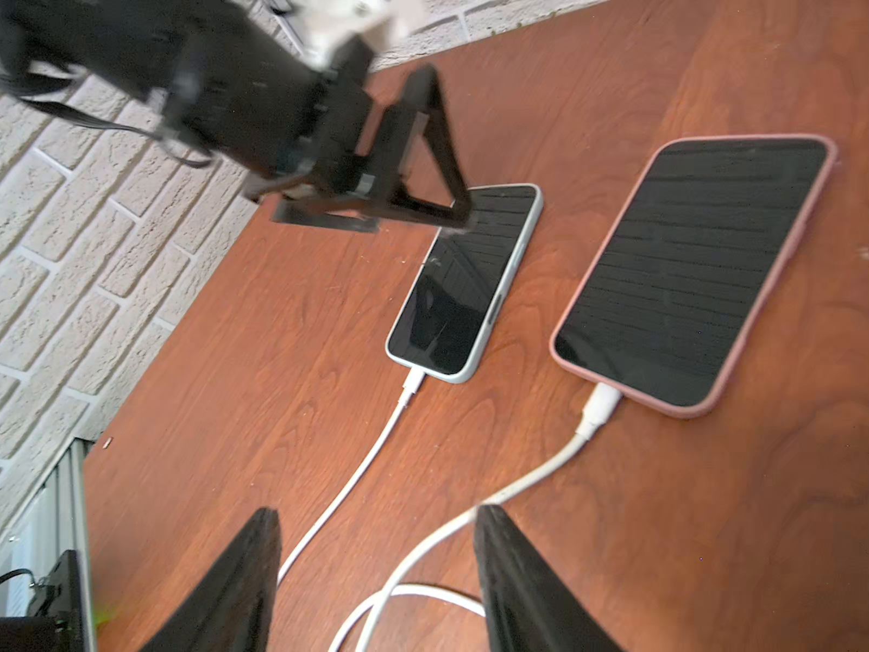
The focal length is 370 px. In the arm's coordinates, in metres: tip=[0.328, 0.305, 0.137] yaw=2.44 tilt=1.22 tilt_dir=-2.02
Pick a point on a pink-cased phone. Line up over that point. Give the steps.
Pink-cased phone: pixel (690, 271)
Spot straight below the gripper: (522, 577)
Offset right in the image ≈ 0.116 m
Offset up in the image ≈ 0.117 m
Image right, in the arm's axes = (cos(yaw), sin(yaw)) = (cos(2.44), sin(2.44)) = (-0.764, 0.645)
Image up, in the arm's axes = (-sin(yaw), cos(yaw)) = (-0.645, -0.764)
Move = offset right * image right + offset up * image up = 0.116 * (-0.764, 0.645) + 0.117 * (-0.645, -0.764) = (-0.164, -0.015) m
Goal = tip + move = (0.328, 0.305) + (-0.164, -0.015) = (0.164, 0.290) m
Length of the move = sqrt((-0.164)^2 + (-0.015)^2) = 0.165 m
Lined up to begin with (within 0.02 m)? 0.165 >= 0.02, so no
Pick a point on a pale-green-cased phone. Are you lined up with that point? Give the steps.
Pale-green-cased phone: pixel (464, 277)
Spot straight below the gripper: (522, 577)
Offset right in the image ≈ 0.001 m
Offset up in the image ≈ 0.176 m
Image right, in the arm's axes = (cos(yaw), sin(yaw)) = (cos(2.44), sin(2.44)) = (-0.764, 0.645)
Image up, in the arm's axes = (-sin(yaw), cos(yaw)) = (-0.645, -0.764)
Move = offset right * image right + offset up * image up = 0.001 * (-0.764, 0.645) + 0.176 * (-0.645, -0.764) = (-0.114, -0.134) m
Goal = tip + move = (0.328, 0.305) + (-0.114, -0.134) = (0.214, 0.171) m
Length of the move = sqrt((-0.114)^2 + (-0.134)^2) = 0.176 m
Lined up (within 0.02 m)? 0.176 >= 0.02, so no
